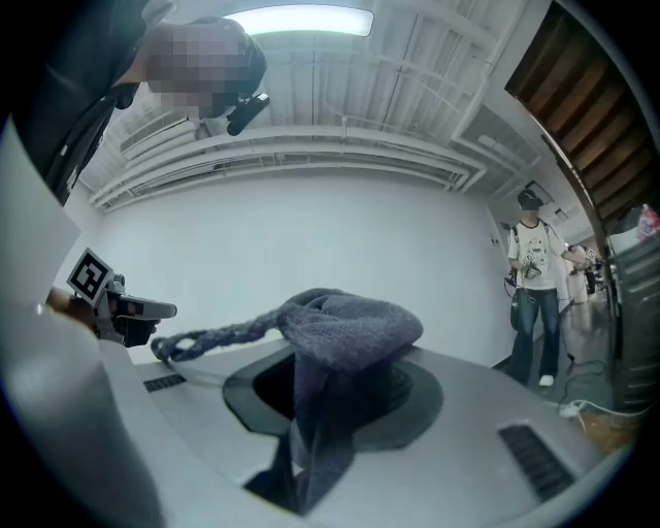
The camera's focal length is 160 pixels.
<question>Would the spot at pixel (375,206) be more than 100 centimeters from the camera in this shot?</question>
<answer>Yes</answer>
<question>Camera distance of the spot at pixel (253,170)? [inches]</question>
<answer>About 52.1 inches</answer>
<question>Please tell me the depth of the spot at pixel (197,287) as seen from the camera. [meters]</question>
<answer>About 1.045 meters</answer>
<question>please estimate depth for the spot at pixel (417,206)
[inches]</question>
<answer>About 58.7 inches</answer>
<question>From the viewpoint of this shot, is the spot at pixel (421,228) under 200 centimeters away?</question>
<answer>Yes</answer>
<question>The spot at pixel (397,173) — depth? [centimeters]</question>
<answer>About 161.3 centimeters</answer>
